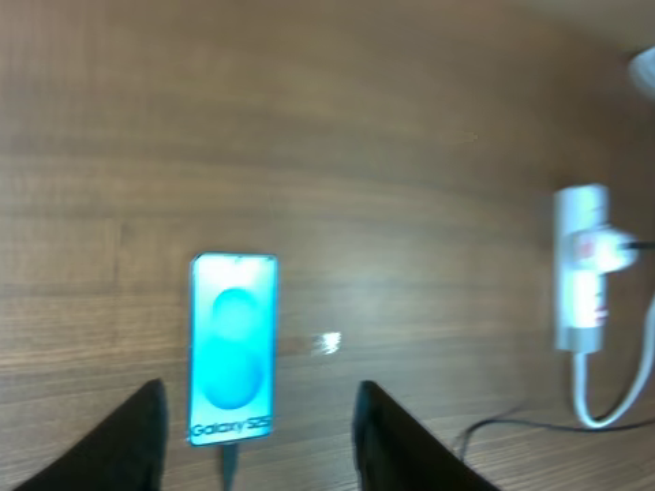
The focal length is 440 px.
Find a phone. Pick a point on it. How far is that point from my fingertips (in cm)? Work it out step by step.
Where the fingertips would meet: at (264, 403), depth ≈ 9.5 cm
Phone: at (235, 278), depth ≈ 34.7 cm
Ahead = object depth − fingertip depth = 34.7 − 9.5 = 25.2 cm
Right of the fingertips ≈ -2.5 cm
Down from the fingertips ≈ -0.9 cm
Total distance = √(ahead² + right² + down²) = √(25.2² + (-2.5)² + (-0.9)²) = 25.3 cm
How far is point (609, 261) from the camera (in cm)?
50.3
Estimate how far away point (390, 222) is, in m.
0.425
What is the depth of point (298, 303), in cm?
37.7
